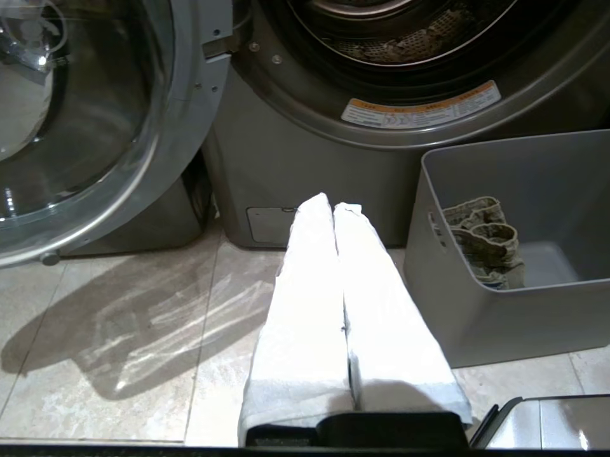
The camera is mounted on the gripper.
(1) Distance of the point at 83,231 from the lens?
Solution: Estimated at 50.6 centimeters.
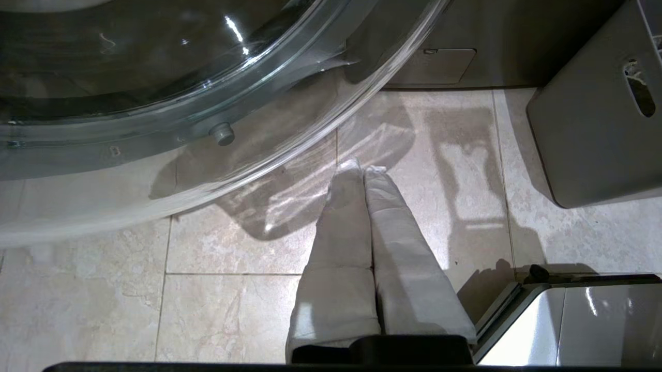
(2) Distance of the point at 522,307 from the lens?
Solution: Estimated at 37.4 centimeters.
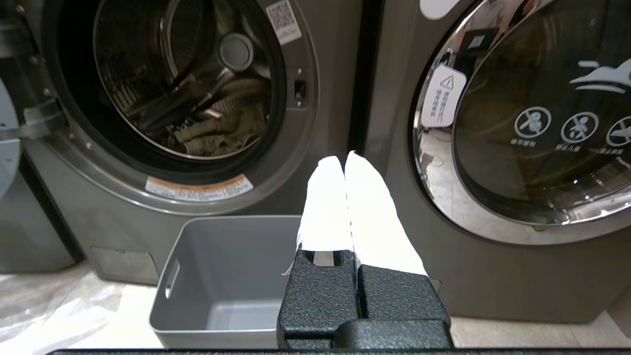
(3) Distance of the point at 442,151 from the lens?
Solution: Estimated at 56.2 centimeters.
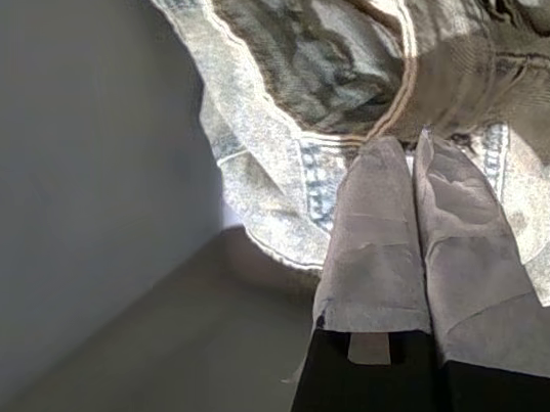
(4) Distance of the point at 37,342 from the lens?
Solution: Estimated at 28.5 centimeters.
